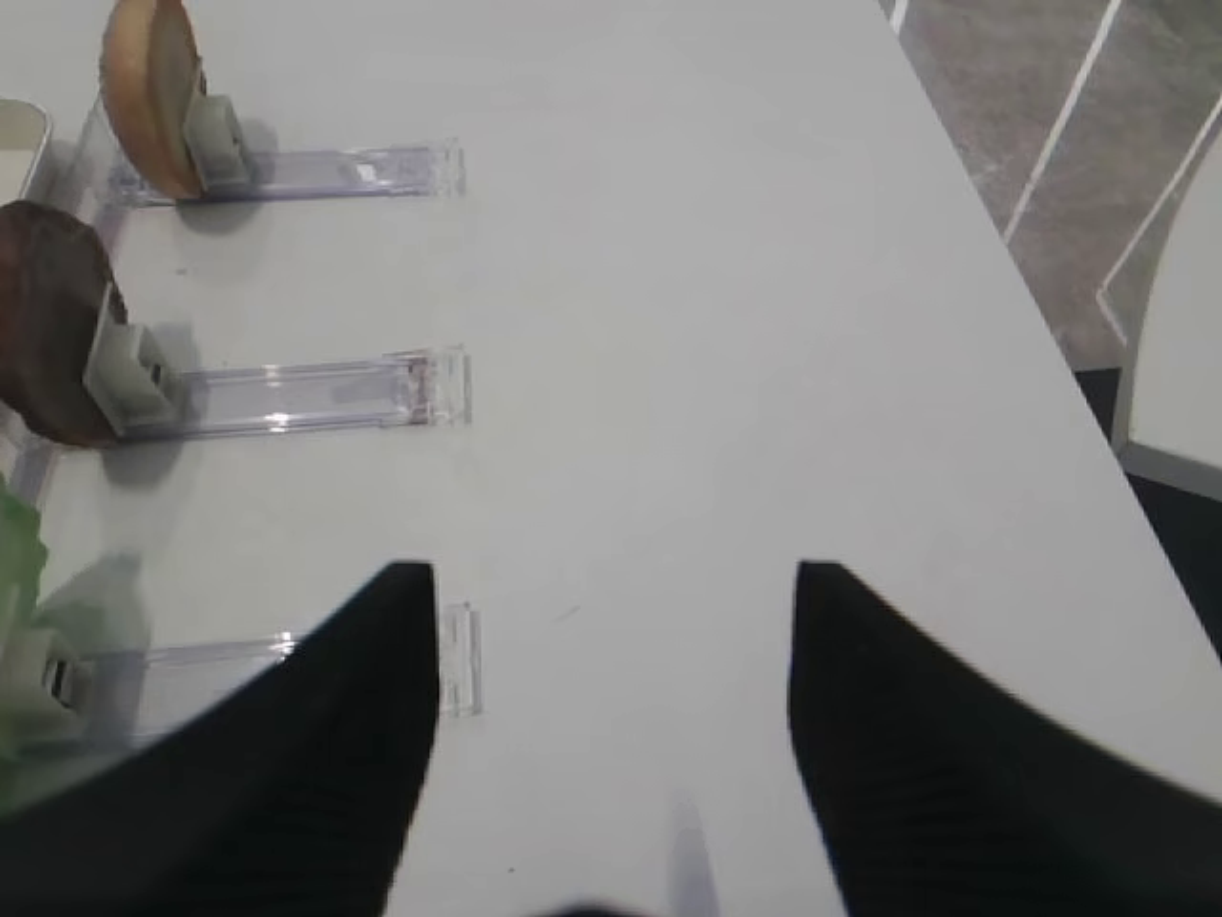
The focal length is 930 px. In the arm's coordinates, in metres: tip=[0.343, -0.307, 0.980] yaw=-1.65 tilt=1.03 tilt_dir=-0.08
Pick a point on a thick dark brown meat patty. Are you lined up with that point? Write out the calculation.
Thick dark brown meat patty: at (46, 323)
Spot straight below the gripper: below the picture
Offset right in the picture: about -0.195 m
Offset up in the picture: about 0.173 m
Picture right, in the arm's axes = (cos(yaw), sin(yaw)) = (cos(-1.65), sin(-1.65)) = (-0.079, -0.997)
Picture up, in the arm's axes = (-sin(yaw), cos(yaw)) = (0.997, -0.079)
Move = offset right * picture right + offset up * picture up = -0.195 * (-0.079, -0.997) + 0.173 * (0.997, -0.079) = (0.188, 0.181) m
Target = tip + move = (0.343, -0.307) + (0.188, 0.181) = (0.531, -0.126) m
Distance to move = sqrt(0.188^2 + 0.181^2) = 0.261 m
Lined up (within 0.02 m)? 0.261 >= 0.02, so no
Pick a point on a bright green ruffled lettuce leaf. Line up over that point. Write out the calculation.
Bright green ruffled lettuce leaf: at (14, 556)
Spot straight below the gripper: below the picture
Offset right in the picture: about -0.189 m
Offset up in the picture: about 0.095 m
Picture right, in the arm's axes = (cos(yaw), sin(yaw)) = (cos(-1.65), sin(-1.65)) = (-0.079, -0.997)
Picture up, in the arm's axes = (-sin(yaw), cos(yaw)) = (0.997, -0.079)
Move = offset right * picture right + offset up * picture up = -0.189 * (-0.079, -0.997) + 0.095 * (0.997, -0.079) = (0.110, 0.181) m
Target = tip + move = (0.343, -0.307) + (0.110, 0.181) = (0.453, -0.126) m
Distance to move = sqrt(0.110^2 + 0.181^2) = 0.212 m
Lined up before the move (within 0.02 m)? 0.212 >= 0.02, so no
